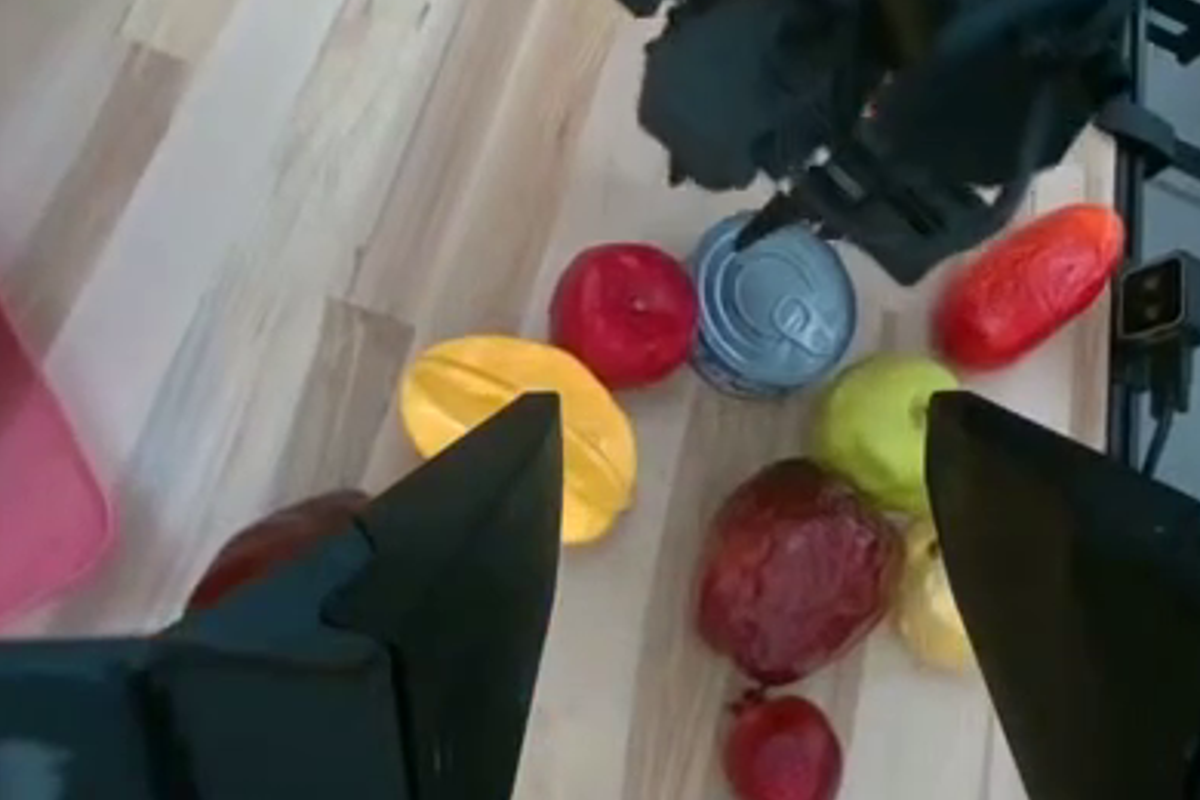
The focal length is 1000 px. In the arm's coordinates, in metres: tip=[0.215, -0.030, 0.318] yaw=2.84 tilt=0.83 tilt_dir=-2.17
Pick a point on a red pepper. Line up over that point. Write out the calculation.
Red pepper: at (1035, 284)
Where the gripper would land: (446, 646)
Offset right in the image: about 0.269 m
Offset up in the image: about 0.169 m
Image right, in the arm's axes = (cos(yaw), sin(yaw)) = (cos(2.84), sin(2.84)) = (-0.955, 0.297)
Image up, in the arm's axes = (-sin(yaw), cos(yaw)) = (-0.297, -0.955)
Move = offset right * image right + offset up * image up = 0.269 * (-0.955, 0.297) + 0.169 * (-0.297, -0.955) = (-0.307, -0.082) m
New position = tip + move = (0.215, -0.030) + (-0.307, -0.082) = (-0.092, -0.112) m
Length of the move = sqrt((-0.307)^2 + (-0.082)^2) = 0.318 m
Already lined up (within 0.02 m)? 0.318 >= 0.02, so no
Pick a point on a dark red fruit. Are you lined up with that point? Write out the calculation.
Dark red fruit: at (801, 567)
Where the gripper would land: (446, 646)
Offset right in the image: about 0.129 m
Offset up in the image: about 0.027 m
Image right, in the arm's axes = (cos(yaw), sin(yaw)) = (cos(2.84), sin(2.84)) = (-0.955, 0.297)
Image up, in the arm's axes = (-sin(yaw), cos(yaw)) = (-0.297, -0.955)
Move = offset right * image right + offset up * image up = 0.129 * (-0.955, 0.297) + 0.027 * (-0.297, -0.955) = (-0.131, 0.013) m
New position = tip + move = (0.215, -0.030) + (-0.131, 0.013) = (0.084, -0.017) m
Length of the move = sqrt((-0.131)^2 + 0.013^2) = 0.132 m
Lined up (within 0.02 m)? 0.132 >= 0.02, so no
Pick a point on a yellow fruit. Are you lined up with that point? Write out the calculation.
Yellow fruit: at (472, 380)
Where the gripper would land: (446, 646)
Offset right in the image: about -0.003 m
Offset up in the image: about 0.095 m
Image right, in the arm's axes = (cos(yaw), sin(yaw)) = (cos(2.84), sin(2.84)) = (-0.955, 0.297)
Image up, in the arm's axes = (-sin(yaw), cos(yaw)) = (-0.297, -0.955)
Move = offset right * image right + offset up * image up = -0.003 * (-0.955, 0.297) + 0.095 * (-0.297, -0.955) = (-0.025, -0.092) m
New position = tip + move = (0.215, -0.030) + (-0.025, -0.092) = (0.190, -0.122) m
Length of the move = sqrt((-0.025)^2 + (-0.092)^2) = 0.095 m
Lined up (within 0.02 m)? 0.095 >= 0.02, so no
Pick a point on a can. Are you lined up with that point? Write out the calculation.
Can: at (770, 303)
Where the gripper would land: (446, 646)
Offset right in the image: about 0.134 m
Offset up in the image: about 0.153 m
Image right, in the arm's axes = (cos(yaw), sin(yaw)) = (cos(2.84), sin(2.84)) = (-0.955, 0.297)
Image up, in the arm's axes = (-sin(yaw), cos(yaw)) = (-0.297, -0.955)
Move = offset right * image right + offset up * image up = 0.134 * (-0.955, 0.297) + 0.153 * (-0.297, -0.955) = (-0.173, -0.106) m
New position = tip + move = (0.215, -0.030) + (-0.173, -0.106) = (0.042, -0.136) m
Length of the move = sqrt((-0.173)^2 + (-0.106)^2) = 0.203 m
Lined up (within 0.02 m)? 0.203 >= 0.02, so no
